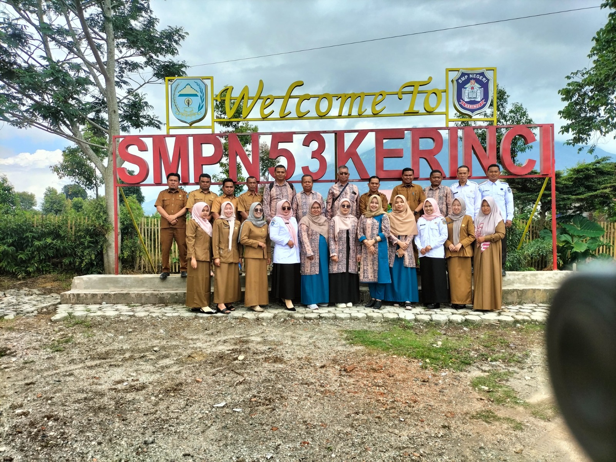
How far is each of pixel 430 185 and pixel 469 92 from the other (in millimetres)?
1905

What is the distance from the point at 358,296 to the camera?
5.64 meters

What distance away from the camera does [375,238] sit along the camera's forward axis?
5316mm

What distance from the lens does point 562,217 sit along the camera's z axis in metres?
9.38

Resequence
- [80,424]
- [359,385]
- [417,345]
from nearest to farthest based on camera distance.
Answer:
[80,424] < [359,385] < [417,345]

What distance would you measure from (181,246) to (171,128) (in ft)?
7.07

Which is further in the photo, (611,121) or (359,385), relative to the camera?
(611,121)

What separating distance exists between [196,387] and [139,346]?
4.49ft

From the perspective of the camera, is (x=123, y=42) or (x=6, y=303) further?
(x=123, y=42)

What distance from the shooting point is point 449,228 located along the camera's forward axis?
546 centimetres

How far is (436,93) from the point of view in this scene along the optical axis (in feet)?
21.7

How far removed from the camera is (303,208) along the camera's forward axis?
234 inches

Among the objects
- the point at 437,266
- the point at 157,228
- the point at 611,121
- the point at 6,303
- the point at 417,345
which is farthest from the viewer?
the point at 611,121

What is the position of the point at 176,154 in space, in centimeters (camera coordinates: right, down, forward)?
(-224, -130, 677)

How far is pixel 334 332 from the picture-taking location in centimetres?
442

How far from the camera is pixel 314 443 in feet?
7.30

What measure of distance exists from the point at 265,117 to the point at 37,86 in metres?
6.27

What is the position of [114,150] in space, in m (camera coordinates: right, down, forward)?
(-3.39, -1.40, 6.96)

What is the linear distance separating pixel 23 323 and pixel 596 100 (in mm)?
15031

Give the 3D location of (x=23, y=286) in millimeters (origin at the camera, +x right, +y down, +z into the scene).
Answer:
(-5709, 1108, 7977)

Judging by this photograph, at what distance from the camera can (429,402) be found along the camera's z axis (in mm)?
2723

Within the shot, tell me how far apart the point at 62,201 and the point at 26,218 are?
99.8ft

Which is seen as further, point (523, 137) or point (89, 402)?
point (523, 137)
